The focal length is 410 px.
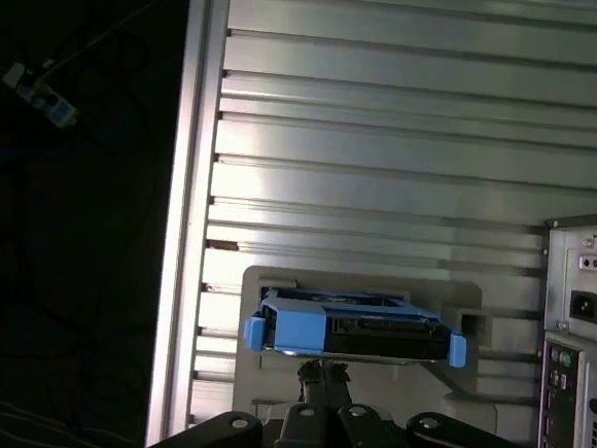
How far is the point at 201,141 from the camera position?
0.37 m

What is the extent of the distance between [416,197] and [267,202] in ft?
0.45

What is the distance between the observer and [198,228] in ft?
1.22

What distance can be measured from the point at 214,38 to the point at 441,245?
285mm

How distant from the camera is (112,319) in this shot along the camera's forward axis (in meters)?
1.16

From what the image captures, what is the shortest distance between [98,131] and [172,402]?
1.04m

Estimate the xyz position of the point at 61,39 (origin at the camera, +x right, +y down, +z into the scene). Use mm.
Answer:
(-706, -548, 1200)

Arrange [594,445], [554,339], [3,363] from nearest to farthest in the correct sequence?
[594,445]
[554,339]
[3,363]

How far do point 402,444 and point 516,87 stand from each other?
389 mm

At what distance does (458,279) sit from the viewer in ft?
1.23

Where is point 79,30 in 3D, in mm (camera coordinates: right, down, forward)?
(-653, -578, 1205)

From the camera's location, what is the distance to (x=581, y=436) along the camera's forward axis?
1.009 feet

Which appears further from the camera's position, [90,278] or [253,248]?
[90,278]

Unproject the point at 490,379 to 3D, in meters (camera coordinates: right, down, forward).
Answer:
(0.176, 0.143, 0.370)

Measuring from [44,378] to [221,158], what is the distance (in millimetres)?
1136

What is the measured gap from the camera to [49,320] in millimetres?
1157

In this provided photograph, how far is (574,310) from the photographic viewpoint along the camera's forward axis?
344 millimetres

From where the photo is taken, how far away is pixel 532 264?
1.235 feet

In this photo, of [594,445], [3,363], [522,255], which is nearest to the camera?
[594,445]

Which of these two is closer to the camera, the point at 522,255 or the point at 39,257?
the point at 522,255

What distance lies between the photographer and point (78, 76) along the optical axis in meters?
1.20

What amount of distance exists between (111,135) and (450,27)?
1064mm

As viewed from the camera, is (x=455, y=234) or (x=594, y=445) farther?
(x=455, y=234)
